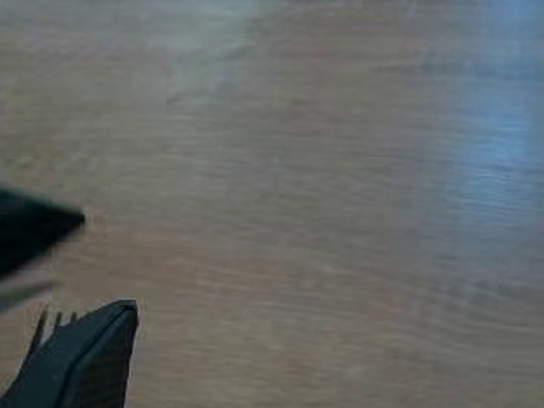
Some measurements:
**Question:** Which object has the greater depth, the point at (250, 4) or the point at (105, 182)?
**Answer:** The point at (250, 4) is more distant.

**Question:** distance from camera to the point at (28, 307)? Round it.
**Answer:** Looks like 27 cm.

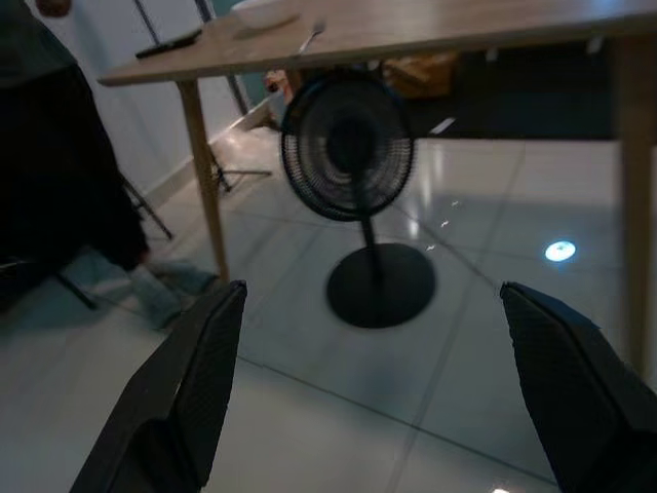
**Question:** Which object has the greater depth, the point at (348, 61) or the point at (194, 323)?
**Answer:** The point at (348, 61) is more distant.

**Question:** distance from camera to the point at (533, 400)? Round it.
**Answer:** Looks like 10 cm.

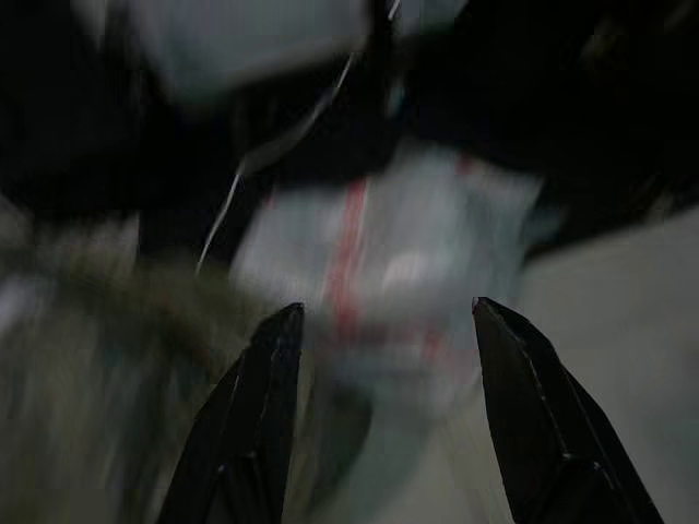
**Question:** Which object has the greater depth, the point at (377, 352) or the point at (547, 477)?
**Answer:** The point at (377, 352) is more distant.

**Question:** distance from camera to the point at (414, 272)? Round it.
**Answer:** Looks like 72 cm.

